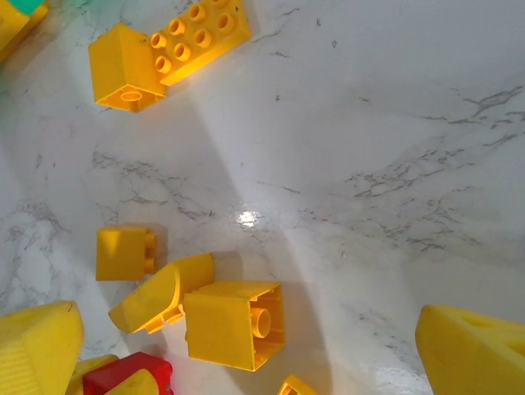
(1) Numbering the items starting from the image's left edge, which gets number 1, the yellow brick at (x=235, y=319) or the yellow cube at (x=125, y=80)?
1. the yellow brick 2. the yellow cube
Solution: 2
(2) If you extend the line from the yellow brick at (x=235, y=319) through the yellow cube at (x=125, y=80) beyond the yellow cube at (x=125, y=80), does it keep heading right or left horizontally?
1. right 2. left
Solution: 2
